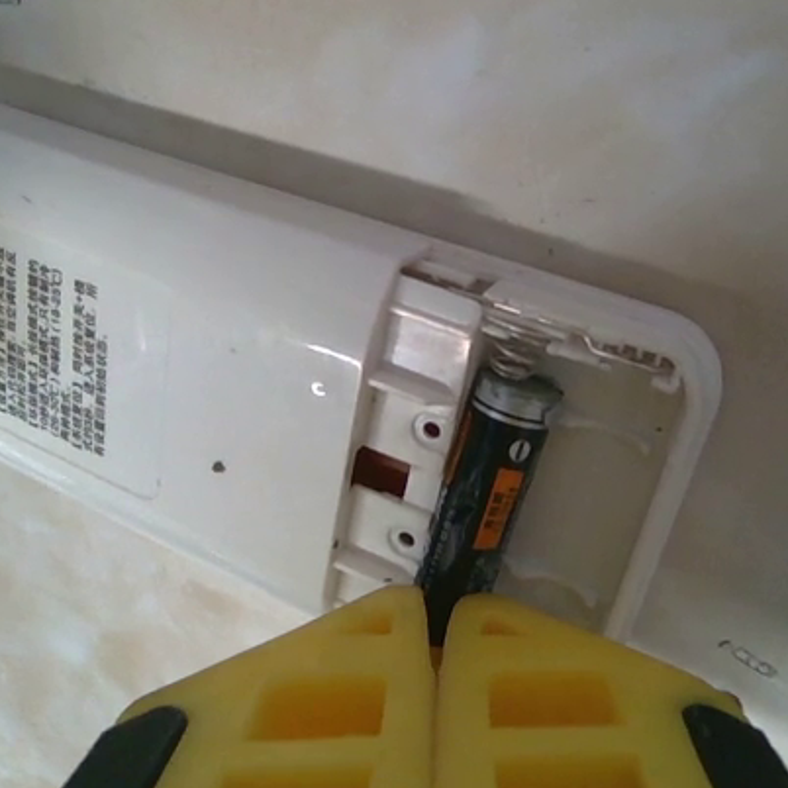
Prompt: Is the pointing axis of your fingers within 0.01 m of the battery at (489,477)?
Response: no

